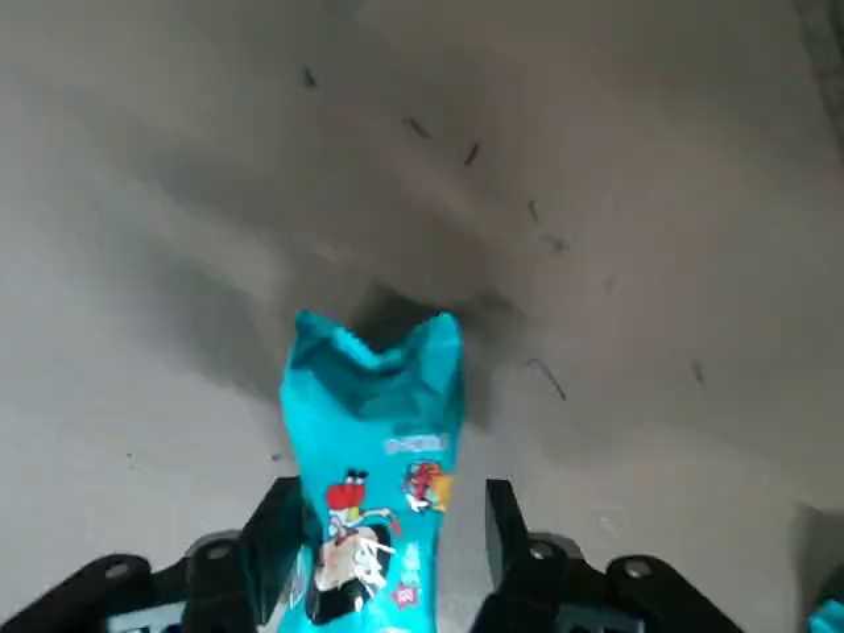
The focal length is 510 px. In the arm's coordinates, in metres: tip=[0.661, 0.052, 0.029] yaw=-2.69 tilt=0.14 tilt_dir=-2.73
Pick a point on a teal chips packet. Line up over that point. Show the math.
Teal chips packet: at (377, 421)
Going straight down, the gripper lands at: (395, 497)
Error right in the picture ≈ -0.006 m
Error up in the picture ≈ 0.031 m
Picture right, in the arm's axes = (cos(yaw), sin(yaw)) = (cos(-2.69), sin(-2.69)) = (-0.900, -0.436)
Picture up, in the arm's axes = (-sin(yaw), cos(yaw)) = (0.436, -0.900)
Move = error right × picture right + error up × picture up = -0.006 × (-0.900, -0.436) + 0.031 × (0.436, -0.900) = (0.019, -0.025) m
Target = tip + move = (0.661, 0.052) + (0.019, -0.025) = (0.680, 0.027) m
Length of the move = √(0.019² + (-0.025)²) = 0.031 m
Lined up before the move (within 0.02 m)? 0.031 ≥ 0.02, so no
